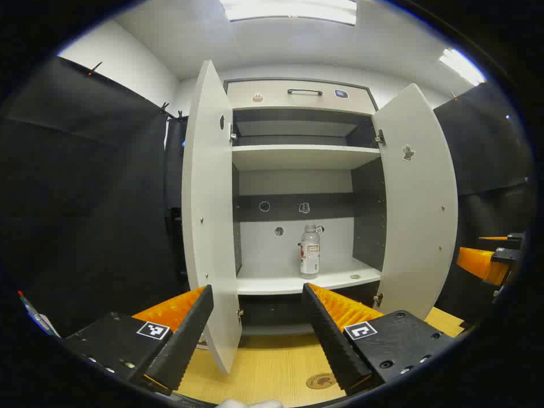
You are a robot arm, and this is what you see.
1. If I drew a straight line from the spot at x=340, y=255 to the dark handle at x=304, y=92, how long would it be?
0.731 m
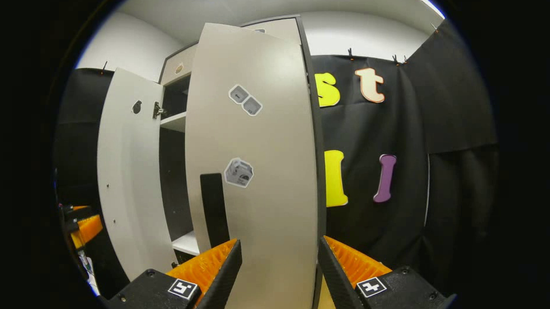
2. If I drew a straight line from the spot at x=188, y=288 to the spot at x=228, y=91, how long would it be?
0.414 m
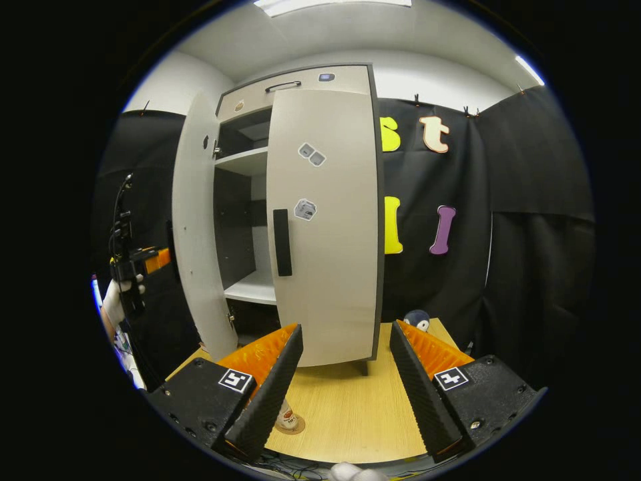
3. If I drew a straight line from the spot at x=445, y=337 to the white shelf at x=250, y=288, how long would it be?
0.814 m
